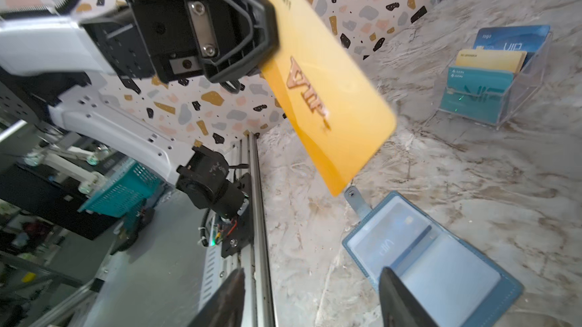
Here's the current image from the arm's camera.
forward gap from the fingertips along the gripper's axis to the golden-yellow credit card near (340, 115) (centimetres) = 0.9
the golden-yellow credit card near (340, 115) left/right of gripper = right
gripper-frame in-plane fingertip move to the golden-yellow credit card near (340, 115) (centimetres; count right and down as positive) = [1.0, -6.4]
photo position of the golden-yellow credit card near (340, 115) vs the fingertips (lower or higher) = higher
